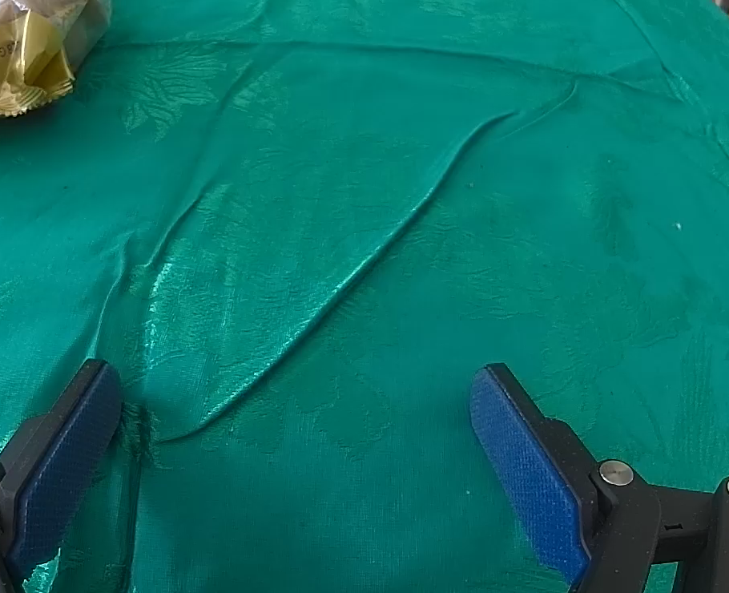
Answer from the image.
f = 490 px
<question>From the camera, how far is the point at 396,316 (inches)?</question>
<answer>5.3 in.</answer>
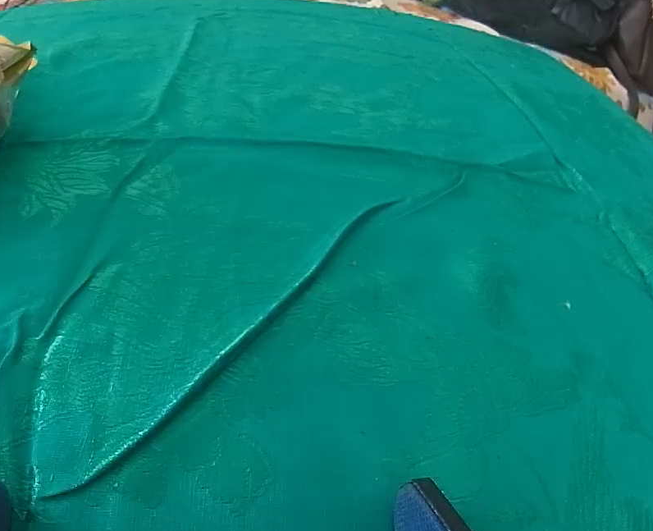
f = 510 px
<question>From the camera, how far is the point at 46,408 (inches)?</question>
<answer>4.5 in.</answer>
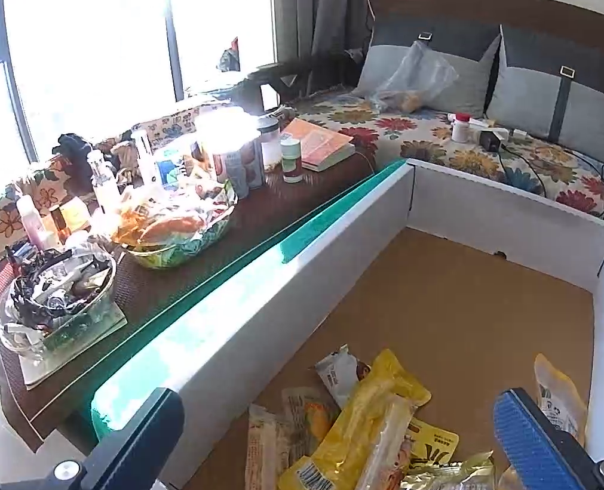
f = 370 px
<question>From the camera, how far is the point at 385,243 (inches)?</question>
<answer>18.7 in.</answer>
